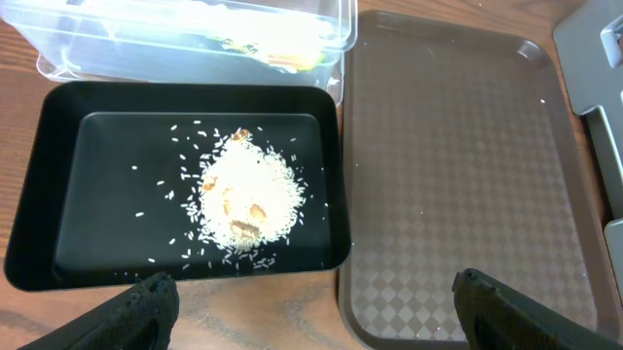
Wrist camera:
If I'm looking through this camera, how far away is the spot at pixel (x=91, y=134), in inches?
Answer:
12.5
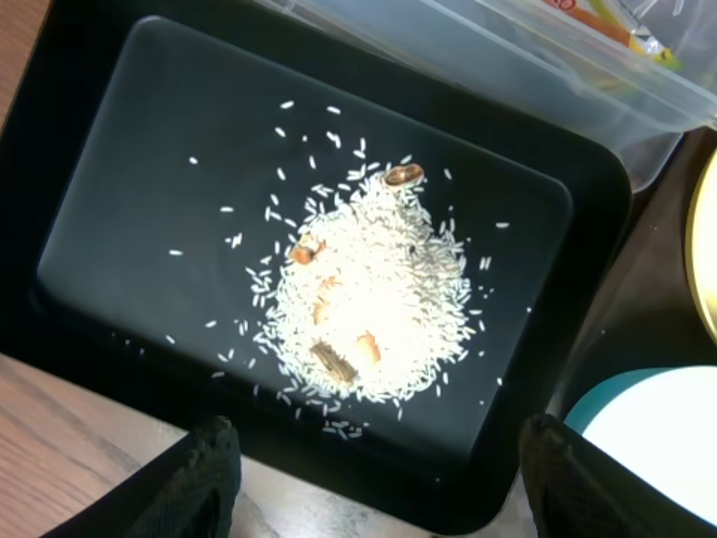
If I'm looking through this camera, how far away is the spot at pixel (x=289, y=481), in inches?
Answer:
10.2
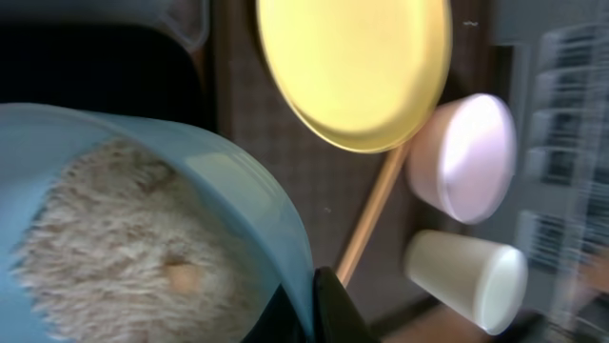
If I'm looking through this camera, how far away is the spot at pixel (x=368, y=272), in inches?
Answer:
11.6
